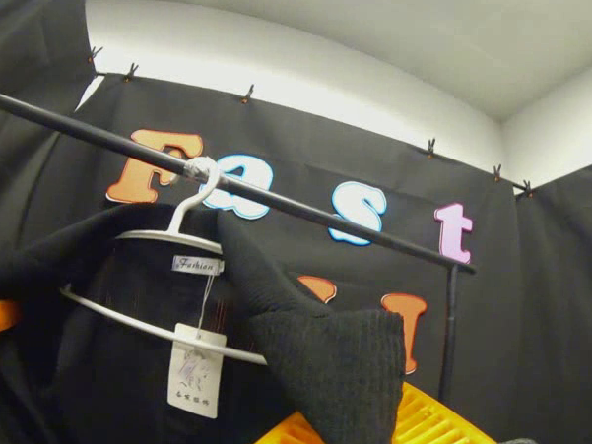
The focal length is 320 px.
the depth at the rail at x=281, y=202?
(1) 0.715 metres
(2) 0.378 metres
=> 2
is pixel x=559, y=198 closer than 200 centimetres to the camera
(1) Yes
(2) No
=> 1
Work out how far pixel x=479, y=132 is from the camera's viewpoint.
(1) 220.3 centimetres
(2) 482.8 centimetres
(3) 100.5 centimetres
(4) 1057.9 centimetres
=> 1
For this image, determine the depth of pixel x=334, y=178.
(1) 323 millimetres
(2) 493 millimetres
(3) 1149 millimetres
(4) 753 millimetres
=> 3
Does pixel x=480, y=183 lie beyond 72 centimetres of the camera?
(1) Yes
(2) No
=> 1
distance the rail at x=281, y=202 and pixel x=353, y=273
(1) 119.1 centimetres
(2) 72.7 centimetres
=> 2
